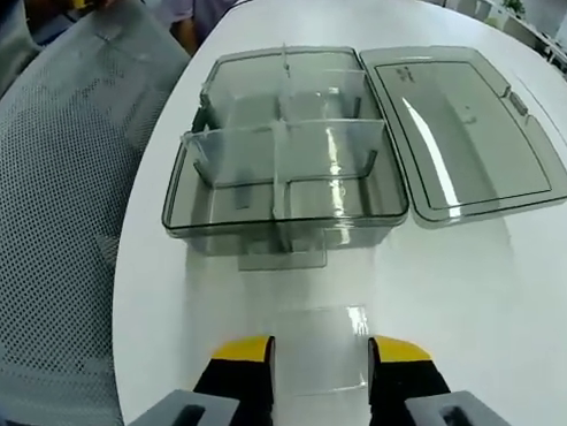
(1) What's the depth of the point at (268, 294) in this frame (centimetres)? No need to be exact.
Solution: 13 cm
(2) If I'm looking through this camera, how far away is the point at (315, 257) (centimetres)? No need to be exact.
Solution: 14 cm
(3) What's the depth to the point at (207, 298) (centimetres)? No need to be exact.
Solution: 14 cm
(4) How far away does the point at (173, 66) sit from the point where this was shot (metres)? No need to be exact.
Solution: 0.27 m
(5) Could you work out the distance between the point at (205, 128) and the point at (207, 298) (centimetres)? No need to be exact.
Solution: 11 cm
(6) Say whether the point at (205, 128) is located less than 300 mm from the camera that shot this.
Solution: Yep
